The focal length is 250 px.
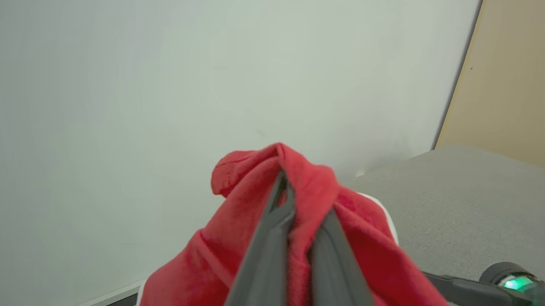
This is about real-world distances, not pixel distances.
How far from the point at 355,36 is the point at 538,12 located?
40.64 inches

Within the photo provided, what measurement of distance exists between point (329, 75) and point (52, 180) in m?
0.744

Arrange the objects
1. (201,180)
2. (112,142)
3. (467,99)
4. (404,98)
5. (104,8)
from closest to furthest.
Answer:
(104,8)
(112,142)
(201,180)
(404,98)
(467,99)

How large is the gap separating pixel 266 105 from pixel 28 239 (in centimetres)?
58.3

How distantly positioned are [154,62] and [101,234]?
0.392 m

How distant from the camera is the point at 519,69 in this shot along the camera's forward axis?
1.094 metres

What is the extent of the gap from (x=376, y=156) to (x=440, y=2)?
0.760m

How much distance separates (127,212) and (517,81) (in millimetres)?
1729

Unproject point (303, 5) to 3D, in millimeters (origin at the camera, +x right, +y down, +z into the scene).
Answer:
(83, -397, 650)

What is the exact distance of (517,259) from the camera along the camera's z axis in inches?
15.71

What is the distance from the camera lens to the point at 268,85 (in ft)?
2.220

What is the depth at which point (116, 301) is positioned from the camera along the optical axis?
620 mm

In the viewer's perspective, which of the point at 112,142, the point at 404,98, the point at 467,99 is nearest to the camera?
the point at 112,142

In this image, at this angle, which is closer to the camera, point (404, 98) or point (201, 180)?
point (201, 180)

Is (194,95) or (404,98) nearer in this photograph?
(194,95)

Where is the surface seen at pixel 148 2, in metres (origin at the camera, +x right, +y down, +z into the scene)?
(-0.229, -0.279, 0.463)

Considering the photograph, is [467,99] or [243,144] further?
[467,99]

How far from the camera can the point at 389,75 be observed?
3.261 ft

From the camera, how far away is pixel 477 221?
1.617 ft

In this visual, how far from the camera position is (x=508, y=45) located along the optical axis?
1114mm

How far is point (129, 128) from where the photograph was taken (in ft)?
1.705

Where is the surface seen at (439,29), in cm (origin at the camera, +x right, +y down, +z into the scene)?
(80.4, -59.9, 110.4)

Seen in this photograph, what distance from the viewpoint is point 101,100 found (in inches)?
18.73
